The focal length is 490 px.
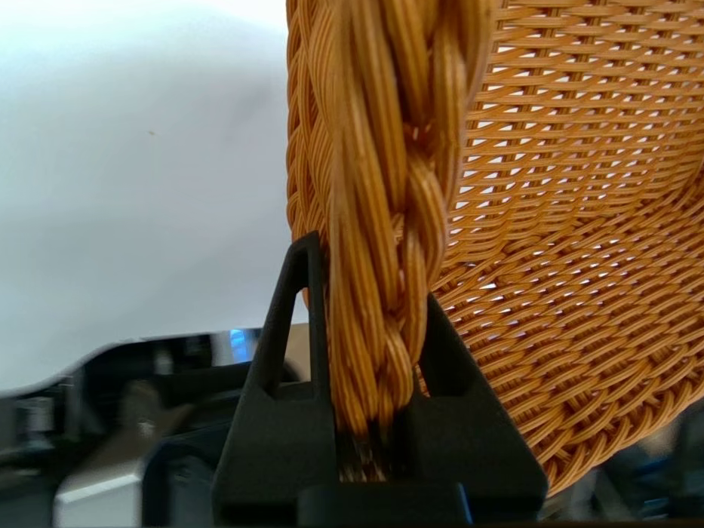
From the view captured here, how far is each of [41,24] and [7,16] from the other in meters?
0.015

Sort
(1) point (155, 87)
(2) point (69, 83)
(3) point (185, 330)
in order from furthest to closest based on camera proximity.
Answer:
1. (3) point (185, 330)
2. (1) point (155, 87)
3. (2) point (69, 83)

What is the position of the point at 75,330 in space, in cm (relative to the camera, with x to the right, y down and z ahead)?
(-16.4, 4.0, 27.4)

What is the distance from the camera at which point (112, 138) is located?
265 mm

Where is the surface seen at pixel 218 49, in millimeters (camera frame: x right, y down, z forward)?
(-82, -131, 292)

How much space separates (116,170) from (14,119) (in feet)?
0.180

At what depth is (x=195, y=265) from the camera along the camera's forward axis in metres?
0.315

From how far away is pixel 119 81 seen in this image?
26.0cm

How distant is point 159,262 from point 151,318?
0.123 ft

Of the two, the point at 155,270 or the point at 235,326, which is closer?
the point at 155,270

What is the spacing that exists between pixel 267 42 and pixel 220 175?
91mm

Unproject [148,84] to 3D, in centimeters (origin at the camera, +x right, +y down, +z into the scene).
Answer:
(-11.7, -10.3, 27.0)

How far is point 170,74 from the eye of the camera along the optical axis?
0.277 meters

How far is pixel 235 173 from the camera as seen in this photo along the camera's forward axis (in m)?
0.319

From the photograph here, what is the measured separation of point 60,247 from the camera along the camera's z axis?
0.850 feet

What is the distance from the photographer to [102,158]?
10.36 inches

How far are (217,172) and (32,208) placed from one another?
0.359 ft

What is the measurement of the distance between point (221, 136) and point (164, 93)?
0.043 meters

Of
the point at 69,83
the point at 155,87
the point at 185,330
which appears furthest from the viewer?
the point at 185,330

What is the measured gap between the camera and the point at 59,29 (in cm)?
23.6

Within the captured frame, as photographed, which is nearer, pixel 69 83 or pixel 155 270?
pixel 69 83

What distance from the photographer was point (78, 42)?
0.243 meters
